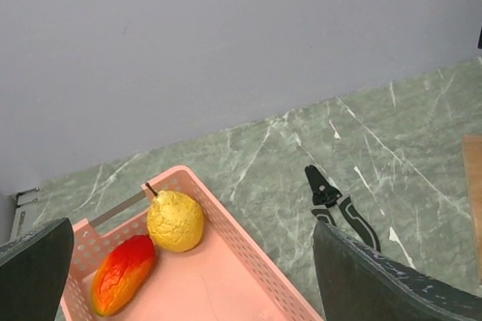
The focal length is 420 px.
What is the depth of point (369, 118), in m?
0.649
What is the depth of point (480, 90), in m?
0.634
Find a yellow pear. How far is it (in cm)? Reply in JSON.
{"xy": [175, 221], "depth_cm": 50.9}
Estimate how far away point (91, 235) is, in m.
0.534
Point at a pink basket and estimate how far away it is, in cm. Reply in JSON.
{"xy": [284, 299], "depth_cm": 43.9}
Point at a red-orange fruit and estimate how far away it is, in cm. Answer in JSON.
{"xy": [124, 275], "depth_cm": 50.2}
